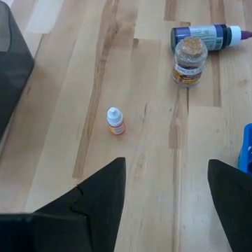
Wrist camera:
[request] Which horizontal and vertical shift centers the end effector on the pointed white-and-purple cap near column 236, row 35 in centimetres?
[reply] right: 11.5, up: 7.0
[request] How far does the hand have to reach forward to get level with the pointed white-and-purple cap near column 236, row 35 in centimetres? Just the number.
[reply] 24.7
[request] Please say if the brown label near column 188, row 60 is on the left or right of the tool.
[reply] right
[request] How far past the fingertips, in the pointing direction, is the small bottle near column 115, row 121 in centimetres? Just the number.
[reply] 14.4
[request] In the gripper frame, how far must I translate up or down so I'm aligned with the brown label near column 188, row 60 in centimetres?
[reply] up: 3.9
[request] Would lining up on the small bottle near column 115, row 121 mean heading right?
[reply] No.
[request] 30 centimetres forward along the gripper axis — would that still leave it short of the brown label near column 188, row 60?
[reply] No.
